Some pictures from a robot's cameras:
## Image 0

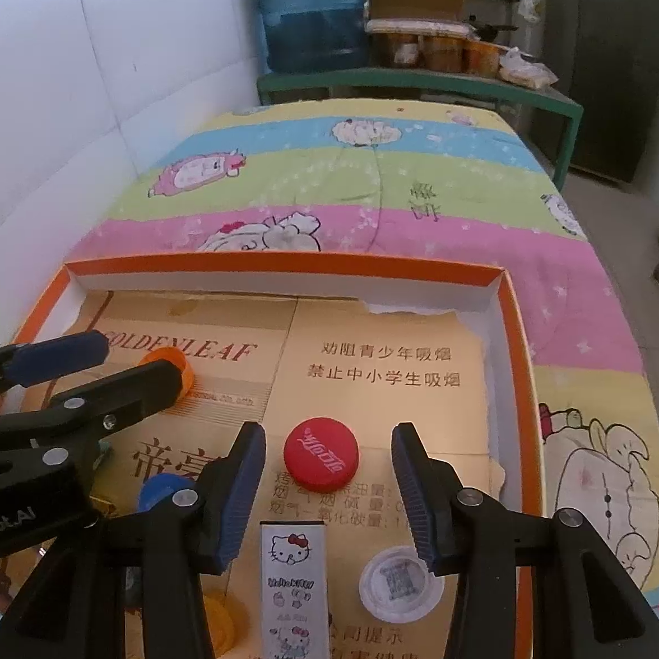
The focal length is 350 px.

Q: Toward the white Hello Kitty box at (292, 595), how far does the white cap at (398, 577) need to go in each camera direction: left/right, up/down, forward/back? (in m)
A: 0.039 metres left, then 0.004 metres down, then 0.006 metres back
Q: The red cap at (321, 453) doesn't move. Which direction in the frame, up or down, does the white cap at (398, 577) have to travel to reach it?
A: up
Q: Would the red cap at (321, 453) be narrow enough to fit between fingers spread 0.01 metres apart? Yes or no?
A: no
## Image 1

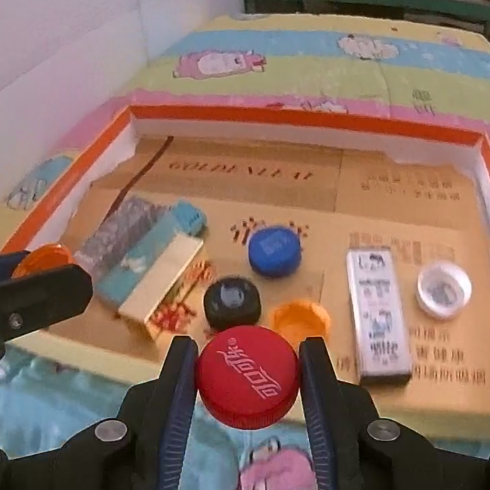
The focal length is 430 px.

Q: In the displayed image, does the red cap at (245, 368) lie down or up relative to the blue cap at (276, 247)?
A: down
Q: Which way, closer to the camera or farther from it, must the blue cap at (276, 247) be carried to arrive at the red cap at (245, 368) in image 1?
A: closer
